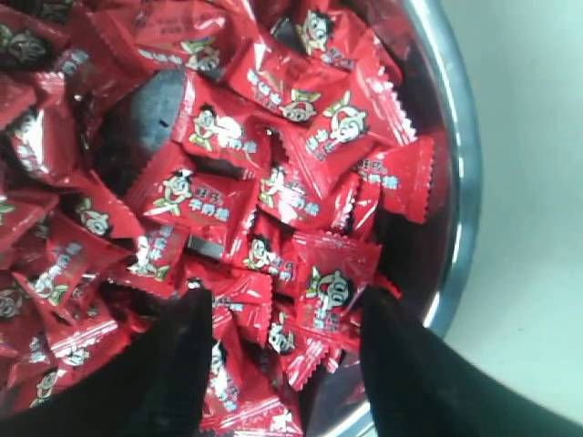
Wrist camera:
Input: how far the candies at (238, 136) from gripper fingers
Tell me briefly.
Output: The candies at (238, 136) lies roughly 63 mm from the fingertips.
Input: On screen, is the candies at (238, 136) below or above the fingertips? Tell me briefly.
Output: The candies at (238, 136) appears above the fingertips in the photo.
